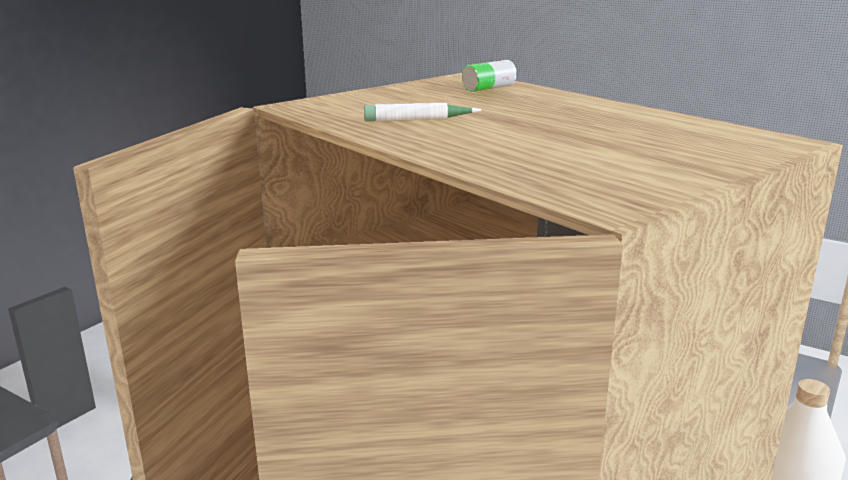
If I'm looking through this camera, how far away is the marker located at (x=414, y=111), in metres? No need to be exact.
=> 0.6 m
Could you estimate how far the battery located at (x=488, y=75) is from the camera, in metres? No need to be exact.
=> 0.7 m
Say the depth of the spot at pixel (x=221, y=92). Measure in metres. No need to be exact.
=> 3.8 m
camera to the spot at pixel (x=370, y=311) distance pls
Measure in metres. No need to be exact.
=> 0.4 m
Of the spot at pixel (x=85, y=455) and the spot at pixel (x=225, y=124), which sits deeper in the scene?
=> the spot at pixel (x=85, y=455)
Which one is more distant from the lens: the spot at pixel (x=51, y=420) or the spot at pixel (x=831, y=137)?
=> the spot at pixel (x=831, y=137)
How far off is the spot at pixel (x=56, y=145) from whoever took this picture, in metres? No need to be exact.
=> 3.1 m
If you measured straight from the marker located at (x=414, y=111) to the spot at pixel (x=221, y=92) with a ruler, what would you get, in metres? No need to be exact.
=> 3.4 m
